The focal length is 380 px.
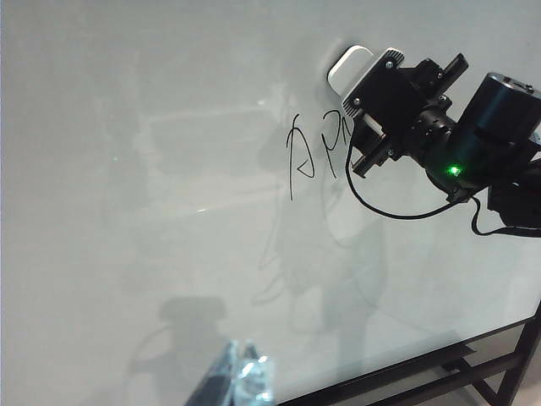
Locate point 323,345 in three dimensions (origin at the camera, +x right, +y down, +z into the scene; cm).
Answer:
(8.5, 26.2, 71.4)

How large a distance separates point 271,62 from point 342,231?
283 mm

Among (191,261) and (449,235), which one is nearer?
(191,261)

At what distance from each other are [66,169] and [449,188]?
0.418 m

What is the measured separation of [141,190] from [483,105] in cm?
38.5

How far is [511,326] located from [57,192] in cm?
96.0

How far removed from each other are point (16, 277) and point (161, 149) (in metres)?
0.240

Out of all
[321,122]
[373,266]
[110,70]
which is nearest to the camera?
[110,70]

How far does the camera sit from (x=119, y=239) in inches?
19.60

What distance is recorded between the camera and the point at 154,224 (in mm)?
504

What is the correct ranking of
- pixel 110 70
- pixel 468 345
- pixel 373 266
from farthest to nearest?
pixel 468 345 > pixel 373 266 > pixel 110 70

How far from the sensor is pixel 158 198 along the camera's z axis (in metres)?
0.490

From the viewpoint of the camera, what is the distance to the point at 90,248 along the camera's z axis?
49.0 centimetres

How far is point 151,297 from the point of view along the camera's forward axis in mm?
550

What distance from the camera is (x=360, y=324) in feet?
2.366

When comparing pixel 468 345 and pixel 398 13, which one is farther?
pixel 468 345

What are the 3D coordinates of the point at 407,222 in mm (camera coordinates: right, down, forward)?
(217, 30, 644)

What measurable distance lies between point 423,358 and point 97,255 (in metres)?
0.696

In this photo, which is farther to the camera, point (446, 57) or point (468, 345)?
point (468, 345)

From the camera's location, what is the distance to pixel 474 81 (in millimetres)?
567

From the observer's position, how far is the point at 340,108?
51.7 centimetres

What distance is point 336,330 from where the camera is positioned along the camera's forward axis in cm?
70.7

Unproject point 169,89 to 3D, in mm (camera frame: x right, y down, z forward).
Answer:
(-123, -131, 438)
